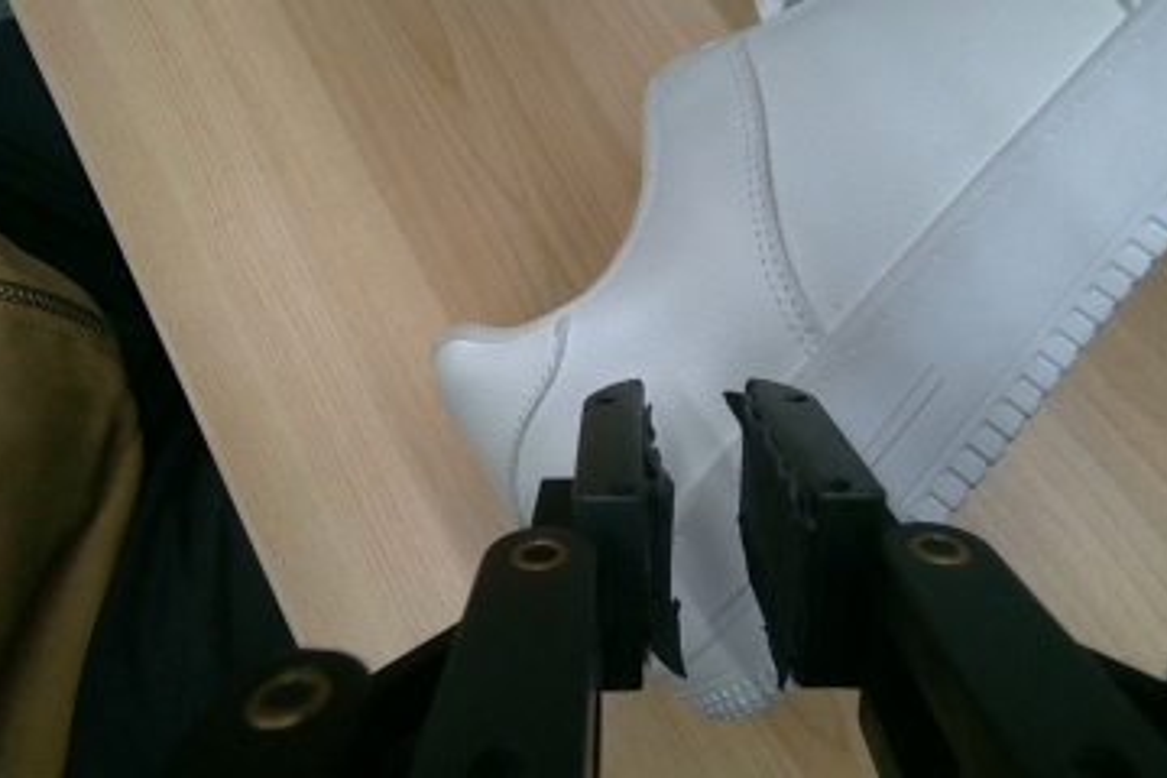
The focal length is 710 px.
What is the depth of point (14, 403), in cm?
24.4
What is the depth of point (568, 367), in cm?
13.4
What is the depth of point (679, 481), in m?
0.125
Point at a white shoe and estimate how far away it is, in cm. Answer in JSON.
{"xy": [935, 163], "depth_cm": 12.7}
